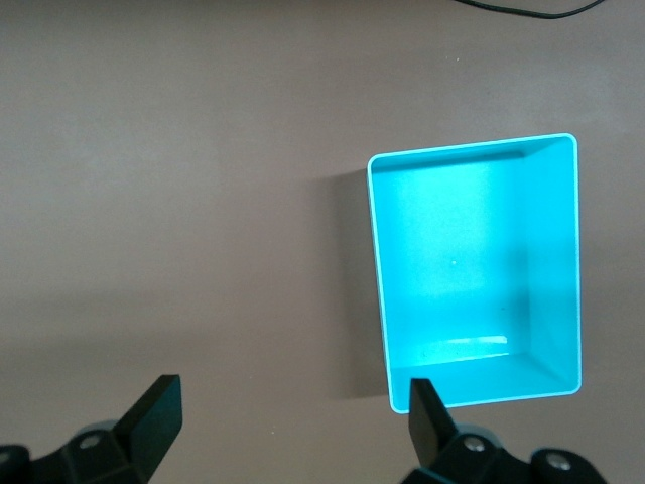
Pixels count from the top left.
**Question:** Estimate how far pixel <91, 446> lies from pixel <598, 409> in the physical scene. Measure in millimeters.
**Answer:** Approximately 732 millimeters.

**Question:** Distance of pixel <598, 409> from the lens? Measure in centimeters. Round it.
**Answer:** I'd say 60 centimeters.

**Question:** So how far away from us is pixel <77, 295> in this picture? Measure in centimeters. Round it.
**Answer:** Somewhere near 57 centimeters.

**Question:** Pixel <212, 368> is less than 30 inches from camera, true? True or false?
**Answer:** True.

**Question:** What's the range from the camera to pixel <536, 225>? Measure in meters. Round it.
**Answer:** Maybe 0.55 meters.

